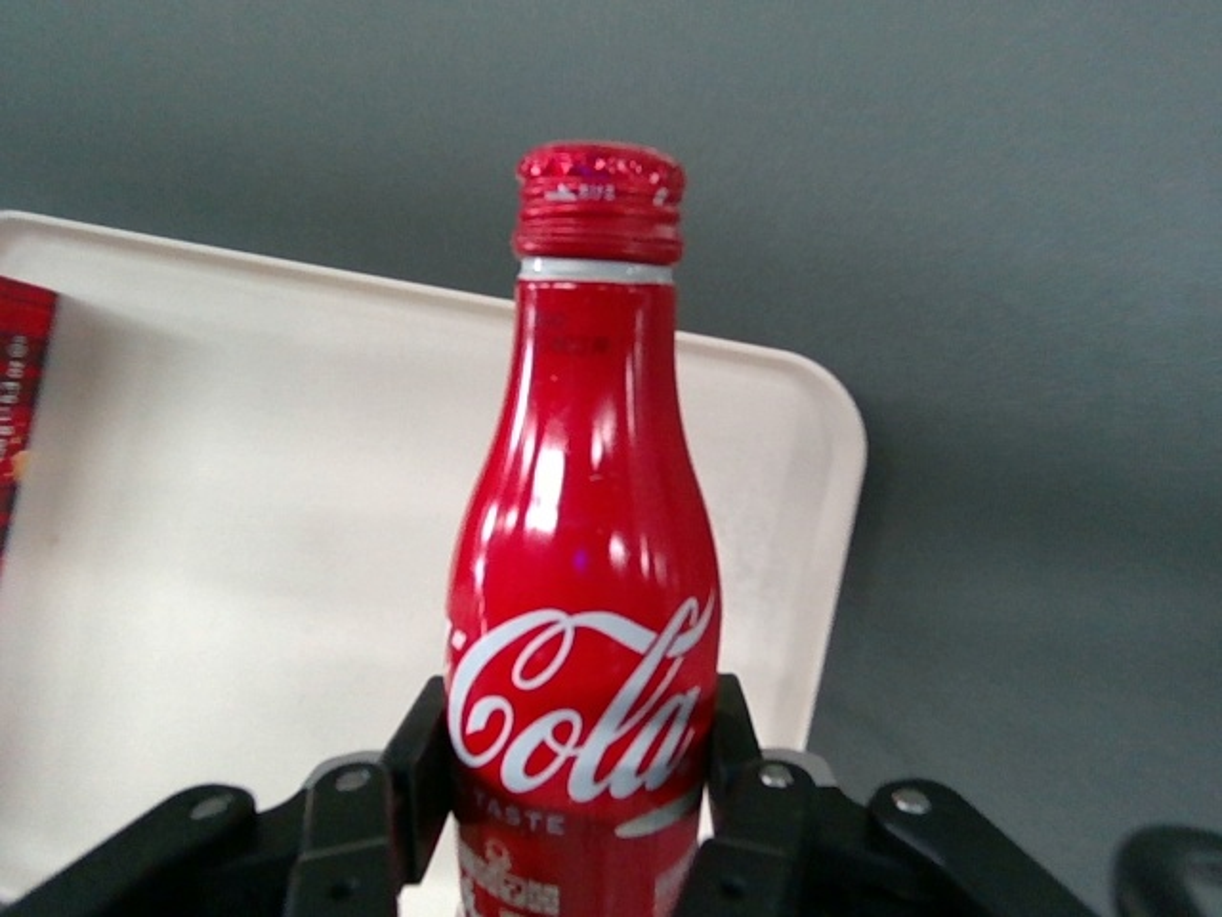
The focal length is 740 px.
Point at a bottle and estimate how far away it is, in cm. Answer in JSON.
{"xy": [583, 600], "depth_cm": 11.1}
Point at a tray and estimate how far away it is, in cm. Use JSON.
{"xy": [264, 430], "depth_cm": 29.9}
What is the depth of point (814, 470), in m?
0.267
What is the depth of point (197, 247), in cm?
30.3
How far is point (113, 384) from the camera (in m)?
0.310
